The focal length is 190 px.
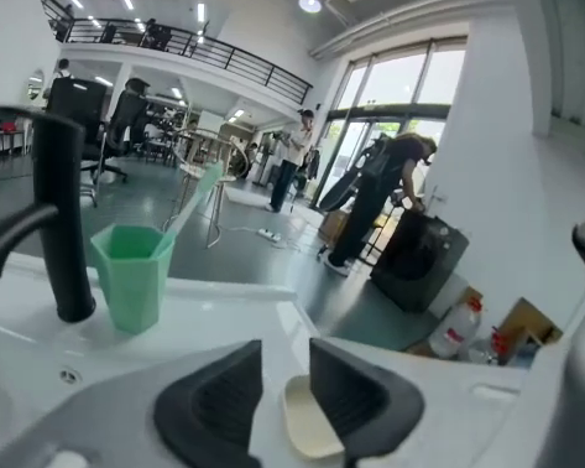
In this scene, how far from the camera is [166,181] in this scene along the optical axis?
235.7 centimetres

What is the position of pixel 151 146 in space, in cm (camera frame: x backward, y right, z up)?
(-334.3, -308.2, 200.5)

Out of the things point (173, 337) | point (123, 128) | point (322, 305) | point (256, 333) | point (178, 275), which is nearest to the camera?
point (173, 337)

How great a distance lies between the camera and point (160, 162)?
350.1 centimetres

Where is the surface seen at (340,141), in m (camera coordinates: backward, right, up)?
(-4.223, 1.160, 2.205)

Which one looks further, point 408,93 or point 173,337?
point 408,93

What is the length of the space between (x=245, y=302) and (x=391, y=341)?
1.31m

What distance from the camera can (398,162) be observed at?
136.7cm

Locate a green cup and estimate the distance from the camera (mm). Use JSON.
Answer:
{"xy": [131, 273], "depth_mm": 108}

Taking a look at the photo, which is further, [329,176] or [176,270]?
[329,176]

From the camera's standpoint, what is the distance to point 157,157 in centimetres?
377.9

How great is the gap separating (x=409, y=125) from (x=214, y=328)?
3990 millimetres

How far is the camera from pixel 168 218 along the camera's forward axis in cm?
140.3

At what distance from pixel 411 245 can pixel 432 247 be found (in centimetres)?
19.6

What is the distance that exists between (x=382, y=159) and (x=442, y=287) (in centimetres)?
141.7

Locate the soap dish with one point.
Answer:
(304, 421)

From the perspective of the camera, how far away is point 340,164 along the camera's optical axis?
4214 millimetres

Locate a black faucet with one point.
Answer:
(62,225)

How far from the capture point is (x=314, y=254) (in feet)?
6.51

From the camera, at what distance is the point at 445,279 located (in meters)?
1.56
